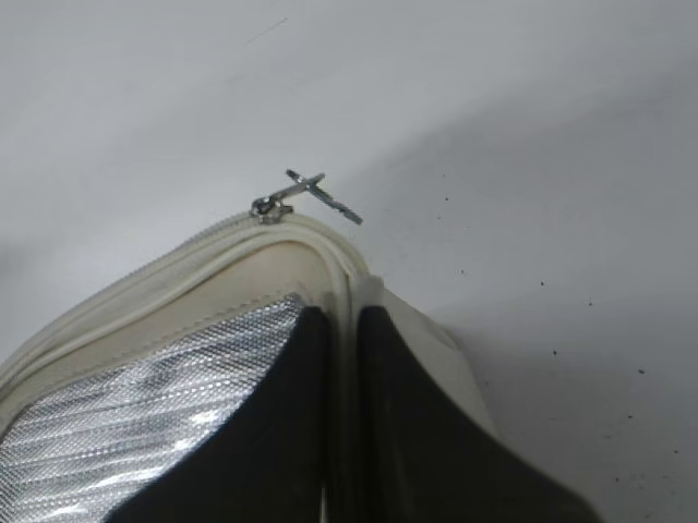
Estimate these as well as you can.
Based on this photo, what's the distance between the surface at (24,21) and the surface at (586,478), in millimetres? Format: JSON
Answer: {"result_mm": 588}
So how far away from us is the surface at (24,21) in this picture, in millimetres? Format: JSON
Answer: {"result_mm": 513}
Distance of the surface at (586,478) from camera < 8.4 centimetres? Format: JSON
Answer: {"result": false}
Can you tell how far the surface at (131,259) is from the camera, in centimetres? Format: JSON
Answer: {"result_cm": 34.2}
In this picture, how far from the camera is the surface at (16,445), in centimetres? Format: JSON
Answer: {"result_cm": 14.4}
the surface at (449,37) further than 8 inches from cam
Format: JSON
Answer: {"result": true}
